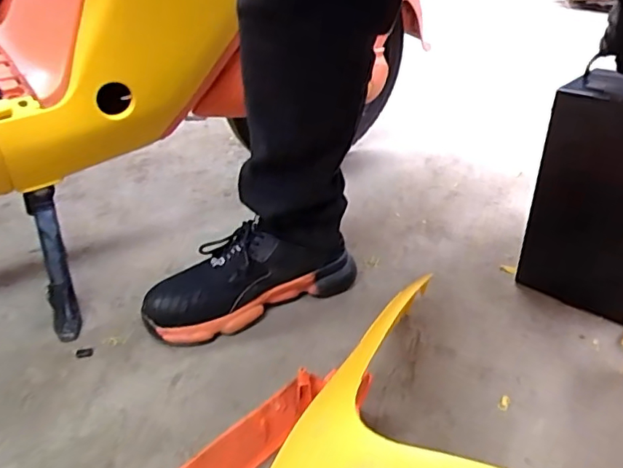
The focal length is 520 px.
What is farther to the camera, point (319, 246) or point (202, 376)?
point (319, 246)

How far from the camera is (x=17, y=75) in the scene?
0.605 m

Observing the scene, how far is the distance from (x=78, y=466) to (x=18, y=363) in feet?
0.570

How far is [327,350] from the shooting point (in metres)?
0.615

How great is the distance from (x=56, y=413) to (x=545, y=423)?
0.487m

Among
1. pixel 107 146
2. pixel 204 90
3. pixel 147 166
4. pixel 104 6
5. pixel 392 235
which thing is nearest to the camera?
pixel 104 6

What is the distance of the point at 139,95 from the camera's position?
2.092 feet

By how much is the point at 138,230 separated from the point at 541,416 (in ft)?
2.117

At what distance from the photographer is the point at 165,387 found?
1.835ft

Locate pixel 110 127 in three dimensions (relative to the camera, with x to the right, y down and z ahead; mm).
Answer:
(-235, -125, 626)

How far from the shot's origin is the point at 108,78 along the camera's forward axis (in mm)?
599

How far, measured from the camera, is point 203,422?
0.517m

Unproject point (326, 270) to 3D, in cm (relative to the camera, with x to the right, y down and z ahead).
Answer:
(2.0, 4.7, 66.8)

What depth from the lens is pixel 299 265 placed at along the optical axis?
637 millimetres

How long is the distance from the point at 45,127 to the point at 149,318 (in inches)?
9.25

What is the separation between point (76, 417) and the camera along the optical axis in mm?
532

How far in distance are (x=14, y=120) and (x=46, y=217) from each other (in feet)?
0.437

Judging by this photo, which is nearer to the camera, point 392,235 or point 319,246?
point 319,246

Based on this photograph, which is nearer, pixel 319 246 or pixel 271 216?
pixel 271 216

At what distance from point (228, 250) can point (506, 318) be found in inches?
13.80

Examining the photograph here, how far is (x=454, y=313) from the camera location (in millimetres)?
645

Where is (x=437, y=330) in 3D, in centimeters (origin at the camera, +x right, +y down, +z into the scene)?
(15.2, 11.6, 61.8)

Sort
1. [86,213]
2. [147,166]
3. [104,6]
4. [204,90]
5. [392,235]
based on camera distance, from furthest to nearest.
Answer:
[147,166] → [86,213] → [392,235] → [204,90] → [104,6]
